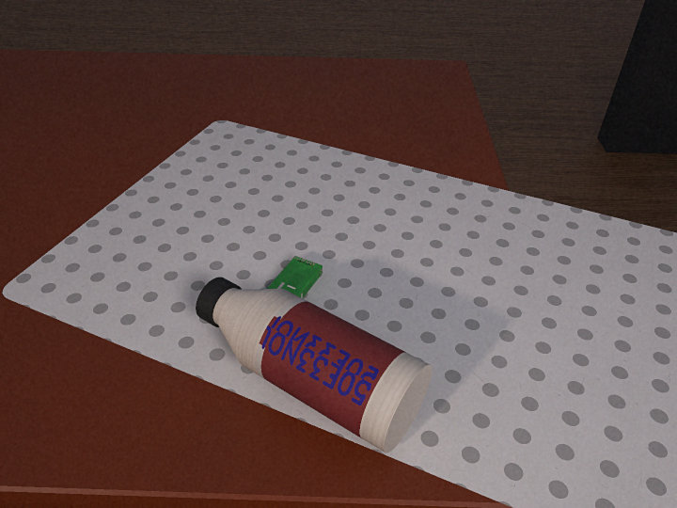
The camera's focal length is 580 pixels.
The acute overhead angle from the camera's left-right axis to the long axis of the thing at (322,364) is 34 degrees.
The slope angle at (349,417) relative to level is 80 degrees.
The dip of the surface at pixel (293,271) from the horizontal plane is 0 degrees.
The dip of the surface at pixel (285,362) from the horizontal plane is 58 degrees.
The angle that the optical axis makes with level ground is 41 degrees.
